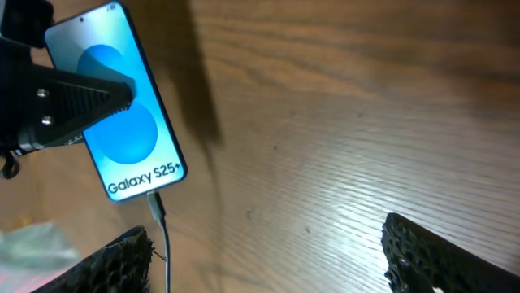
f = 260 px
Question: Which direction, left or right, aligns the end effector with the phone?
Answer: left

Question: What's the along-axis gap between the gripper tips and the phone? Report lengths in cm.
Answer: 15.0

